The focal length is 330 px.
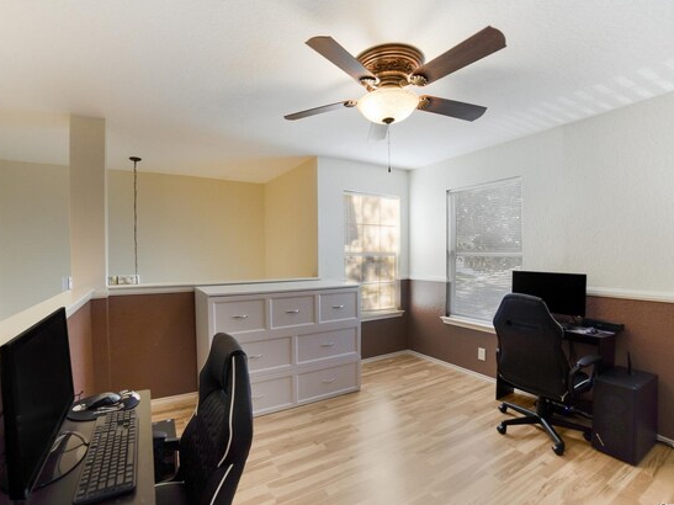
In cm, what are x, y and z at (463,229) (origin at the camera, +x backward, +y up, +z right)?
(-386, 26, 142)

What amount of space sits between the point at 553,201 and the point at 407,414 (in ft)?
7.31

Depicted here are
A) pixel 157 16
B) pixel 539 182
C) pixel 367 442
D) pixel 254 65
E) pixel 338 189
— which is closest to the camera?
pixel 157 16

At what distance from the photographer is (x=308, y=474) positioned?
2.03 meters

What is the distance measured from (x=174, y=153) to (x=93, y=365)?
7.19 ft

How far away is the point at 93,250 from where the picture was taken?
2.57 metres

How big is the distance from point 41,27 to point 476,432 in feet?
11.7

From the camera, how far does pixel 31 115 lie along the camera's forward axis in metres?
2.42

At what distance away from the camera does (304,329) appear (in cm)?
297

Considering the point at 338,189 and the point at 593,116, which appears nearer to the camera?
the point at 593,116

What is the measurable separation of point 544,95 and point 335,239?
224 centimetres

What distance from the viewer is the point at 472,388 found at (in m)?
3.34

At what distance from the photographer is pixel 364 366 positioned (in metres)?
3.95

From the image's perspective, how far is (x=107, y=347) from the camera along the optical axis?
2.67m

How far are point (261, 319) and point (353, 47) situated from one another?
2054 mm

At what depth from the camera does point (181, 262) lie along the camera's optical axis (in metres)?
4.48

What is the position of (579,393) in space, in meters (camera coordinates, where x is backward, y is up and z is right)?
(-2.39, -0.97, 1.66)

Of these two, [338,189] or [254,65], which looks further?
[338,189]

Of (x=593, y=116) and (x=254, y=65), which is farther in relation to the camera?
(x=593, y=116)

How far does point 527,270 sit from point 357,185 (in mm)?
1979

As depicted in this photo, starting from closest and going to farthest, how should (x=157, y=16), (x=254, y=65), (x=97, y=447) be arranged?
1. (x=97, y=447)
2. (x=157, y=16)
3. (x=254, y=65)

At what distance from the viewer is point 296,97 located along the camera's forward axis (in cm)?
231

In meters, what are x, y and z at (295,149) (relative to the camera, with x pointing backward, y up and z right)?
(-3.48, 1.08, -0.45)
